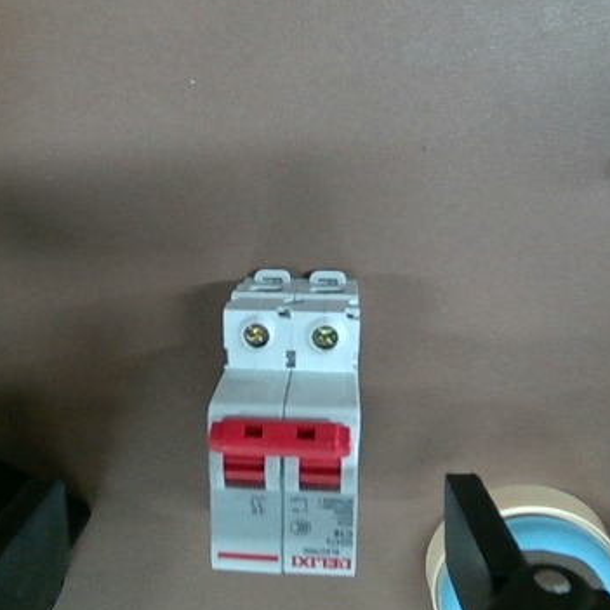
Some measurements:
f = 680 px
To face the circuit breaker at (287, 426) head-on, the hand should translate 8 mm right and 20 mm up.
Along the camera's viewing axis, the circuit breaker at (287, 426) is 152 mm out.
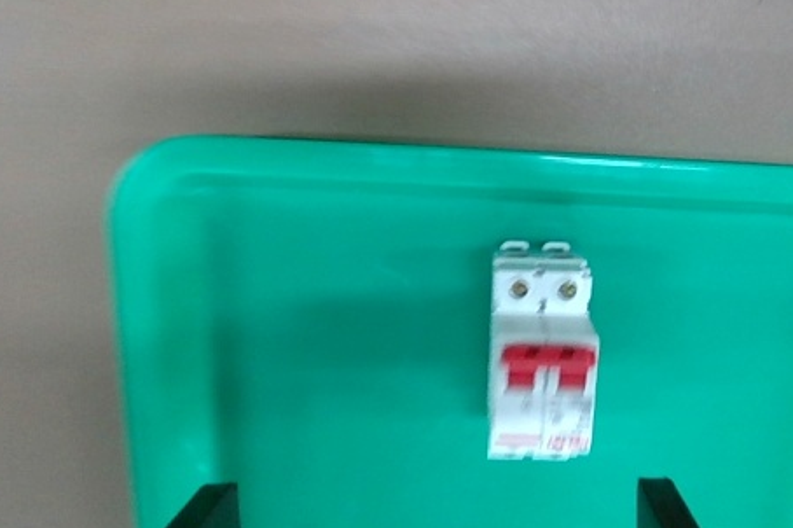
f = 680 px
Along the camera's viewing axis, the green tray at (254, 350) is 300 mm out.
